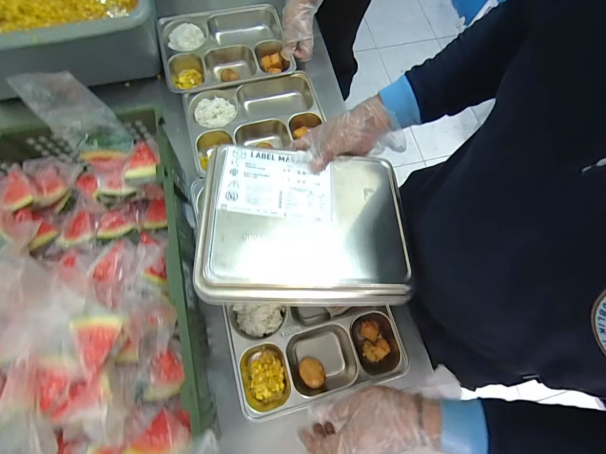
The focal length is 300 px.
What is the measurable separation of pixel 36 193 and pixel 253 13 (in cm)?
60.6

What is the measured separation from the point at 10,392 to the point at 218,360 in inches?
10.87

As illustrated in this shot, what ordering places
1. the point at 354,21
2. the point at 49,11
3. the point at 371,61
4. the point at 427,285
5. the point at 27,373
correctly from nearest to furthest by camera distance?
the point at 27,373 → the point at 427,285 → the point at 49,11 → the point at 354,21 → the point at 371,61

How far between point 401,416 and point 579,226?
0.28 metres

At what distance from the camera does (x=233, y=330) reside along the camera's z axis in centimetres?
50.5

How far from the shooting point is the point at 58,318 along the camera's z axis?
35.3cm

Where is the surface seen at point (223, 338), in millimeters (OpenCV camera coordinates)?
(-151, 211, 565)

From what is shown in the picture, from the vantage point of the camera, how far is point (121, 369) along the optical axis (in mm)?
424

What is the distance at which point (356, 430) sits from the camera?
13.95 inches

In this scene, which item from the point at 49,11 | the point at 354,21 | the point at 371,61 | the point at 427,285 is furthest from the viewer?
the point at 371,61

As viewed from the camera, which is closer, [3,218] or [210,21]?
[3,218]

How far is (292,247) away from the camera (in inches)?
14.88

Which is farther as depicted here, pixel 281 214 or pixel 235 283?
pixel 281 214

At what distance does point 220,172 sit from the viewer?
0.40 meters

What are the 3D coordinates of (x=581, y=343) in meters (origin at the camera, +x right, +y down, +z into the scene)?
(0.196, 0.082, 0.211)

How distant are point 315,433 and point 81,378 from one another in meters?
0.30

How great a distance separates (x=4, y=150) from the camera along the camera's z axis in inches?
18.56

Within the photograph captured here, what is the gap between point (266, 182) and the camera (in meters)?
0.41

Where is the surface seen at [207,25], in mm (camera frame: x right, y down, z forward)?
(-227, -481, 714)

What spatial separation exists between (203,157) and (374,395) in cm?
53.4

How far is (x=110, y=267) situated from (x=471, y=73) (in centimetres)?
59.4

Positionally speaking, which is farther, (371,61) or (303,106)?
(371,61)

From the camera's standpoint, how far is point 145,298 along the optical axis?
444 mm
